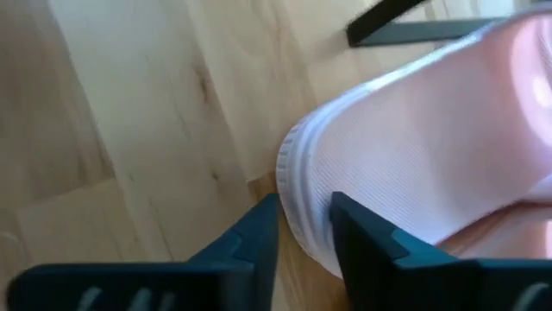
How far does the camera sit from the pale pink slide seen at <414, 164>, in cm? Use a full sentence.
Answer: The pale pink slide seen at <414, 164> appears at a camera distance of 13.0 centimeters.
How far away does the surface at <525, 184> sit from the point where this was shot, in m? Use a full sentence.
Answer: From where the picture was taken, the surface at <525, 184> is about 0.150 meters away.
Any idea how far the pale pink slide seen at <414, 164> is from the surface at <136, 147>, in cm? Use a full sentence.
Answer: From the pale pink slide seen at <414, 164> to the surface at <136, 147> it is 11.8 centimeters.
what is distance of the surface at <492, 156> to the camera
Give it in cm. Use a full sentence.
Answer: The surface at <492, 156> lies at roughly 14.6 centimeters from the camera.
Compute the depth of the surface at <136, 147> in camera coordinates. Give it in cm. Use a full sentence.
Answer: The distance from the camera to the surface at <136, 147> is 9.9 centimeters.
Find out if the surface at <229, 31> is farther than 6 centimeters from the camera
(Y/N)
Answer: Y.
